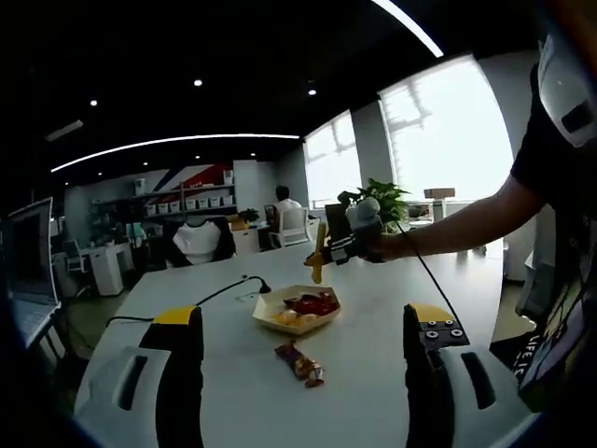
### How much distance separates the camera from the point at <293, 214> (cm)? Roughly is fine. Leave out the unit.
277

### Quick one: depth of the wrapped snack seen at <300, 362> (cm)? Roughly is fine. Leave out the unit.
25

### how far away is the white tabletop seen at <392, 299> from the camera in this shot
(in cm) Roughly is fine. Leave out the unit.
44

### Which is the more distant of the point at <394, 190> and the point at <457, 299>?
point at <394, 190>

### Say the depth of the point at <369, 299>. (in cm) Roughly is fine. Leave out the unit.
46

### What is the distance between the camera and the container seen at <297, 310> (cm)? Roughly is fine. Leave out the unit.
41

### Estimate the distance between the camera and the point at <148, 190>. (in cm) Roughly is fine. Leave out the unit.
395

